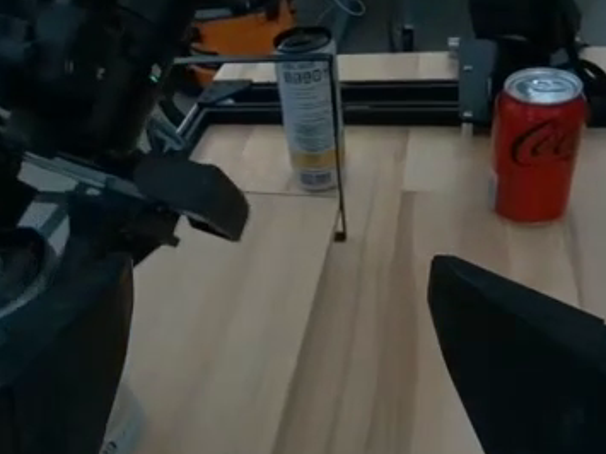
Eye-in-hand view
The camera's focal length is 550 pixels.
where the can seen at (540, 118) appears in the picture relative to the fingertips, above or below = above
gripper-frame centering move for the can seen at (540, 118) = right: 20.9 cm, down: 3.5 cm
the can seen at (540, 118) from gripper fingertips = 37.6 cm
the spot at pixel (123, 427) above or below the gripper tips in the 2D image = below
